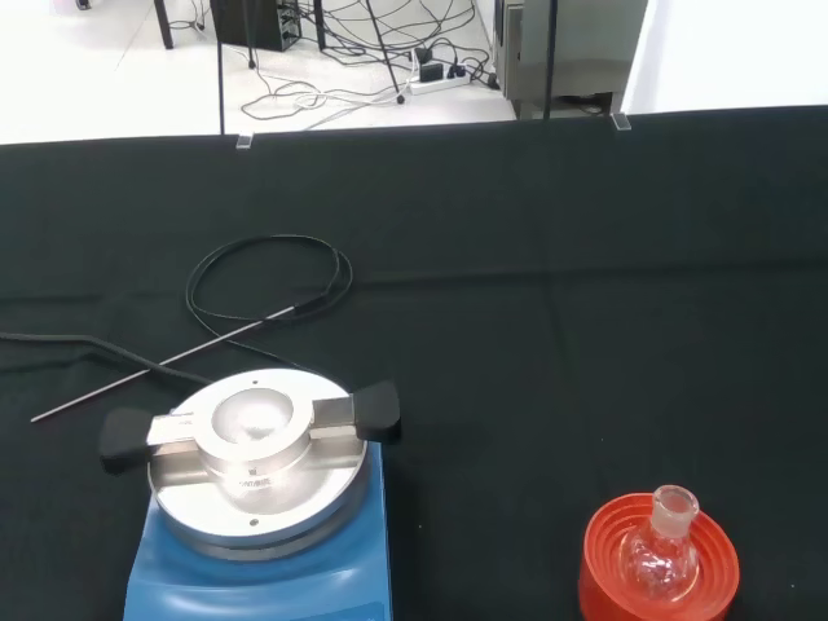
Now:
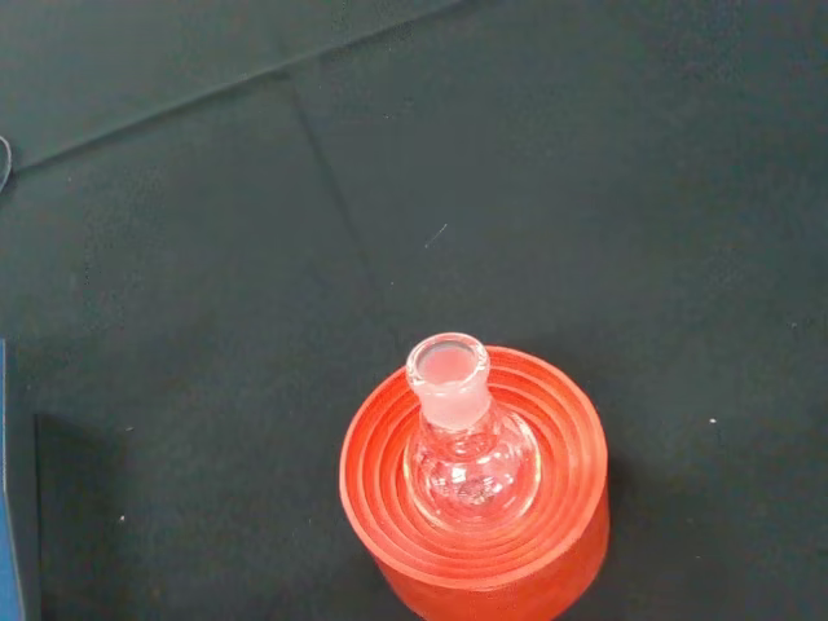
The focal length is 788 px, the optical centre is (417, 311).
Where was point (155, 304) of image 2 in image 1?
[447, 403]
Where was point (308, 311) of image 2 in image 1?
[546, 439]
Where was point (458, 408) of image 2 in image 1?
[673, 527]
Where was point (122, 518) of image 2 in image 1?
[420, 526]
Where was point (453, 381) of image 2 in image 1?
[677, 511]
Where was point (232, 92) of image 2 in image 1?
[506, 276]
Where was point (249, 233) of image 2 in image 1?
[511, 376]
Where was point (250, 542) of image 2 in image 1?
[501, 565]
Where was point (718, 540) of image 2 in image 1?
out of view
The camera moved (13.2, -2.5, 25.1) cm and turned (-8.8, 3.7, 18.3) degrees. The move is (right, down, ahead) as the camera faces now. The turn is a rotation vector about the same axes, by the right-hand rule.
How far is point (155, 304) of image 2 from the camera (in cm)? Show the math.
Same point in image 1: (447, 403)
Lens distortion: small
Corrected for the turn = (447, 403) rotated by (8.8, -3.7, -18.3) degrees = (405, 278)
Shift in x = 405 - 155 = 250 px
Pixels from centre = 405 - 417 = -12 px
Depth = (focal length * move right - pixels from centre * move ahead) / shift = (788 * 13.2 - (-12) * 25.1) / 250 = (10401.6 - (-301.2)) / 250 = 10702.8 / 250 = 42.8 cm
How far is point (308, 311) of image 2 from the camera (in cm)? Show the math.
Same point in image 1: (546, 439)
Lens distortion: small
Corrected for the turn = (546, 439) rotated by (8.8, -3.7, -18.3) degrees = (508, 280)
Shift in x = 508 - 308 = 200 px
Pixels from centre = 508 - 417 = 91 px
Depth = (focal length * move right - pixels from centre * move ahead) / shift = (788 * 13.2 - 91 * 25.1) / 200 = (10401.6 - 2284.1) / 200 = 8117.5 / 200 = 40.6 cm
